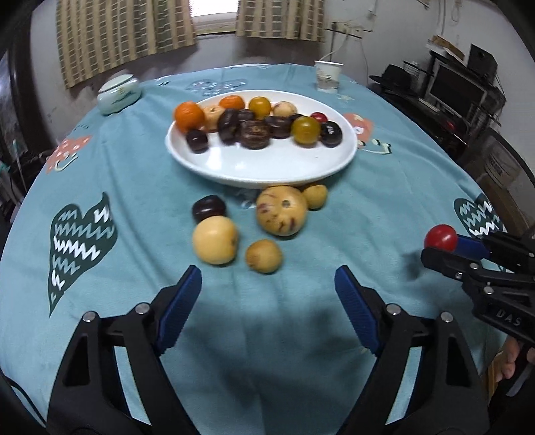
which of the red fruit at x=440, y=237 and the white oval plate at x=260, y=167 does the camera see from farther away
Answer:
the white oval plate
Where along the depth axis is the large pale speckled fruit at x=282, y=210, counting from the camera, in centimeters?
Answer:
roughly 16.8 cm
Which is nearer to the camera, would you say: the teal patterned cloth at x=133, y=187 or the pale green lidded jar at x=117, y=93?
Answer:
the teal patterned cloth
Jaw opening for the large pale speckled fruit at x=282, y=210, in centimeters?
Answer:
roughly 4.4 cm
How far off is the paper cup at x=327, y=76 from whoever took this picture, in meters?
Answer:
roughly 0.399 m
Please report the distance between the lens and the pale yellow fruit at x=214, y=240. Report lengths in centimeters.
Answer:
roughly 14.9 cm
